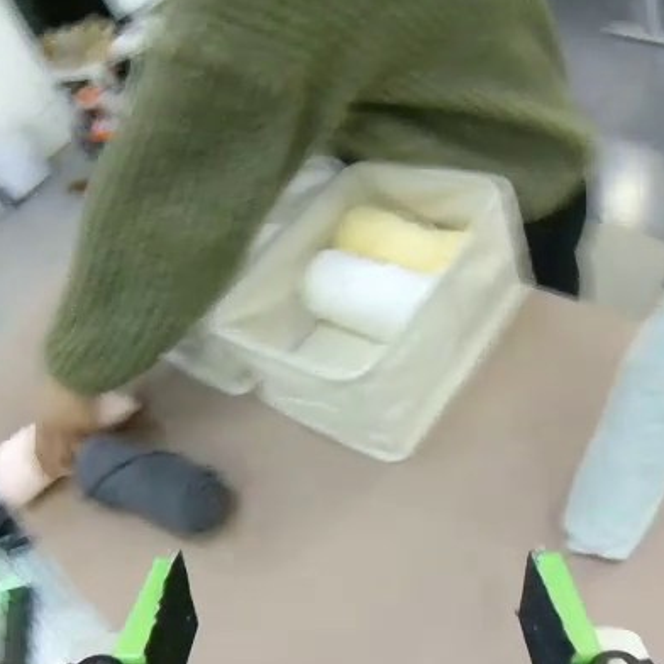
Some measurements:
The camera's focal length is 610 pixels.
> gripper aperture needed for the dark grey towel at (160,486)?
About 0.073 metres.
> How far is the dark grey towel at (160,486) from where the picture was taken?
About 0.609 metres.
